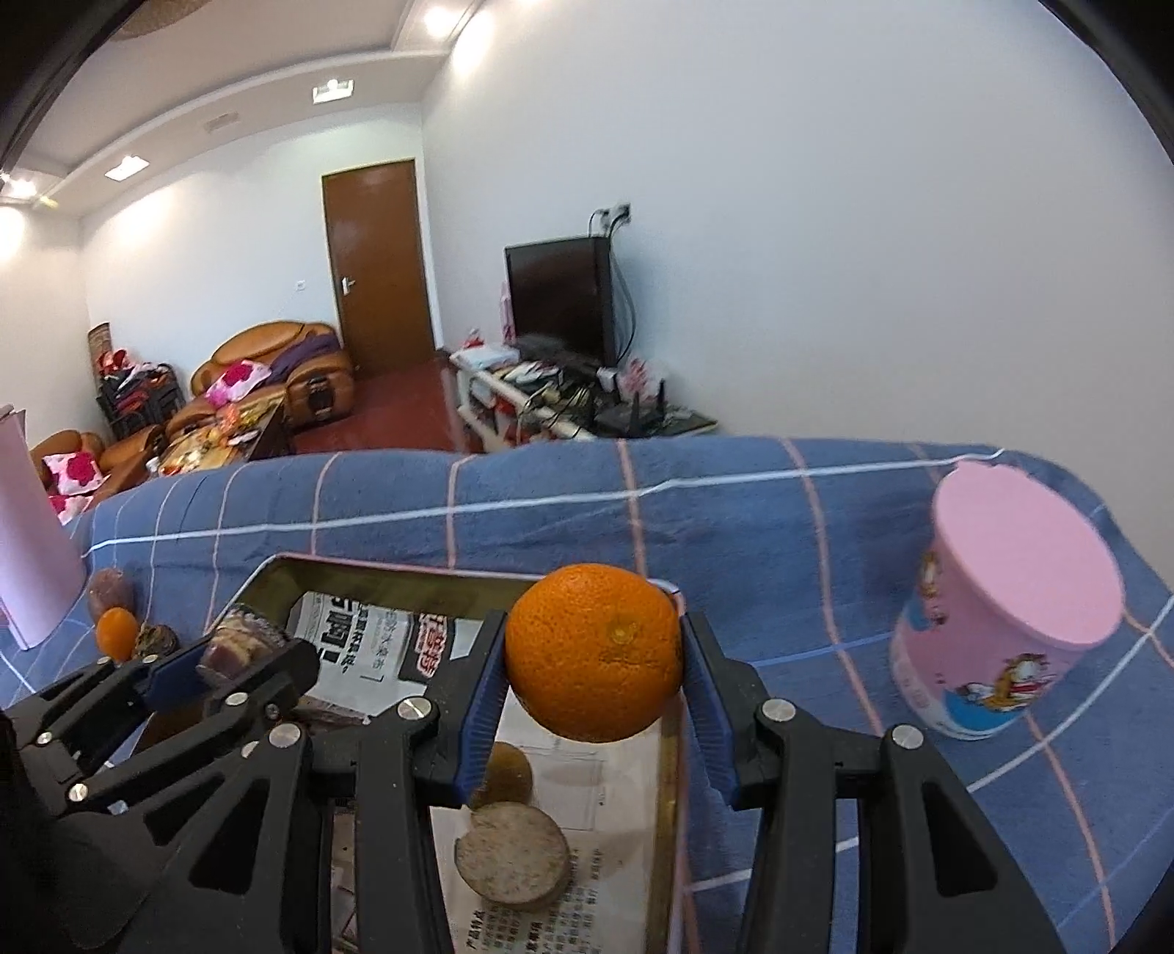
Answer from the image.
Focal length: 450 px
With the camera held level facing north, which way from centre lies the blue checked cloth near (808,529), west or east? east
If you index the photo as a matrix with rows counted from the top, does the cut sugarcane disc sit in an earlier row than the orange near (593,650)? no
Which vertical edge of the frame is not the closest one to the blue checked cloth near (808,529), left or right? left
